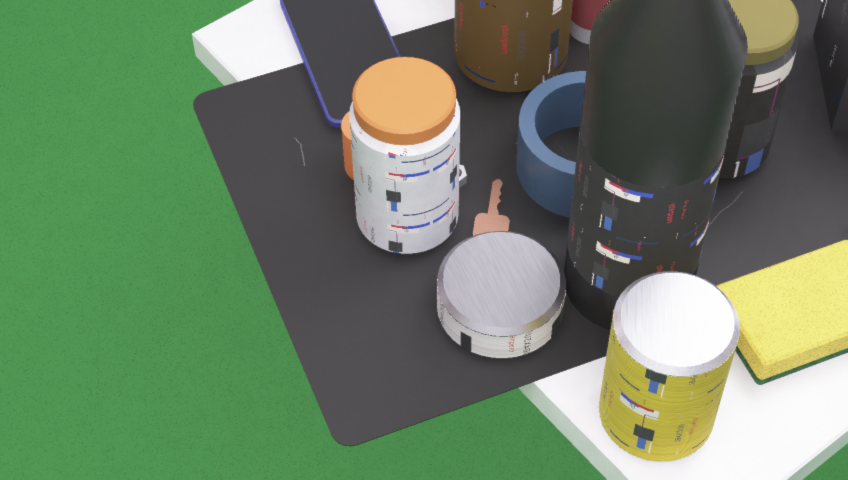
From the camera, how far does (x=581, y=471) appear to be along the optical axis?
1666 mm

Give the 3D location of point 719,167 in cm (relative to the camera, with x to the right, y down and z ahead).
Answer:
(17.7, -4.3, 91.4)

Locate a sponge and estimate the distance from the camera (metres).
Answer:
[792, 313], 0.992 metres

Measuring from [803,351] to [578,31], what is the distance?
12.90 inches

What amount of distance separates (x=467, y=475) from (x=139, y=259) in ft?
1.607

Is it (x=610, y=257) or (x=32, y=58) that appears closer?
(x=610, y=257)

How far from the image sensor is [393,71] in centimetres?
98.4

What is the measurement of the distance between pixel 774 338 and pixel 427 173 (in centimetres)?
24.7

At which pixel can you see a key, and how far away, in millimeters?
(492,216), 1073 millimeters

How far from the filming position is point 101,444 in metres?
1.691

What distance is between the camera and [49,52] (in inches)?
80.81

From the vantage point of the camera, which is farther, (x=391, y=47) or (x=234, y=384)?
(x=234, y=384)

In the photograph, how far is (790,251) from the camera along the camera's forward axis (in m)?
1.056

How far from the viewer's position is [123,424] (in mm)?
1706

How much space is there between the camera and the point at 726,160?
1.072 meters

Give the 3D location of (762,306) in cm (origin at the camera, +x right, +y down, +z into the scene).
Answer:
(22.1, 4.3, 99.6)

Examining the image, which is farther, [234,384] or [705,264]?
[234,384]

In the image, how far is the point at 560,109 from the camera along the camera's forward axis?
1.106m

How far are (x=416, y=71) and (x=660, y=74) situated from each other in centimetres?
20.7
